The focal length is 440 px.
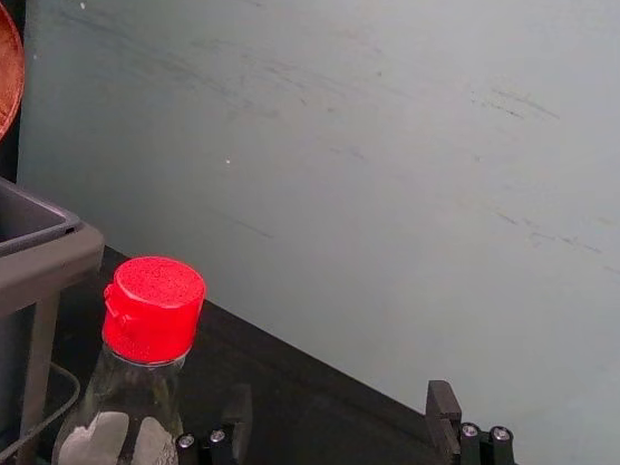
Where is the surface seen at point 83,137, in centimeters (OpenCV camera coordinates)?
(-40.8, -17.0, 78.4)

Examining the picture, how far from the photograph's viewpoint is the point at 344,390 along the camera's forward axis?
0.384 meters

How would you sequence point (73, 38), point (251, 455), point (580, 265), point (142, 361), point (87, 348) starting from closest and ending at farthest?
1. point (142, 361)
2. point (251, 455)
3. point (87, 348)
4. point (580, 265)
5. point (73, 38)

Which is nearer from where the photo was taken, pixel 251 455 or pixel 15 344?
pixel 15 344

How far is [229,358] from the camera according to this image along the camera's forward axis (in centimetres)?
36.9

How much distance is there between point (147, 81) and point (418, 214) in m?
0.481

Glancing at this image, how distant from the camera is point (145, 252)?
0.810 metres

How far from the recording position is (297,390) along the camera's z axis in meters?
0.363

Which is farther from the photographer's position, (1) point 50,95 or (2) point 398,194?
(1) point 50,95

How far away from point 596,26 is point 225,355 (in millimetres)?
554

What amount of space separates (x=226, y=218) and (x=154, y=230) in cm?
15.2

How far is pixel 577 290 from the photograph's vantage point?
1.978 feet

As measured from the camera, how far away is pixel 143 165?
760 millimetres

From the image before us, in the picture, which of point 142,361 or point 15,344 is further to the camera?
point 15,344

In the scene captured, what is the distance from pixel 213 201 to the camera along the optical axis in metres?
0.737

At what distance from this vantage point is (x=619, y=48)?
1.683ft

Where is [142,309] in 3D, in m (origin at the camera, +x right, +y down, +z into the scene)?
(-0.049, 0.023, 0.129)

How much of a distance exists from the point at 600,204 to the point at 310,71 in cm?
42.7

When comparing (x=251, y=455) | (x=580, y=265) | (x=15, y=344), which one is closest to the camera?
(x=15, y=344)

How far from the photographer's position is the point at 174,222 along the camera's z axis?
0.774m

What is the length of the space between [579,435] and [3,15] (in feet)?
2.691

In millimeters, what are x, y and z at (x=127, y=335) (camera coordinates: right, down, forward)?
(-55, 31, 132)

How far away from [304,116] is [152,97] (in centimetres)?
26.5
